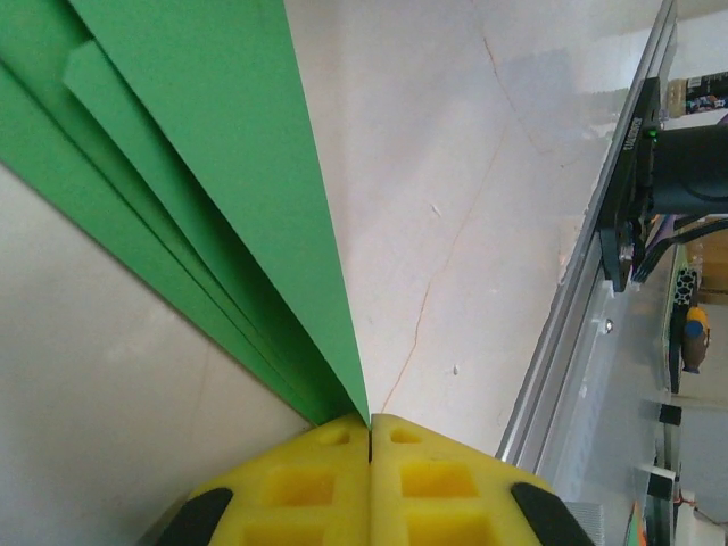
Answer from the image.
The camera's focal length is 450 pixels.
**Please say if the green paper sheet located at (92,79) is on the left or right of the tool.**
That's left.

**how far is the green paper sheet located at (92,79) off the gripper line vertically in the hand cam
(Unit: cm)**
7.0 cm up in the wrist view.

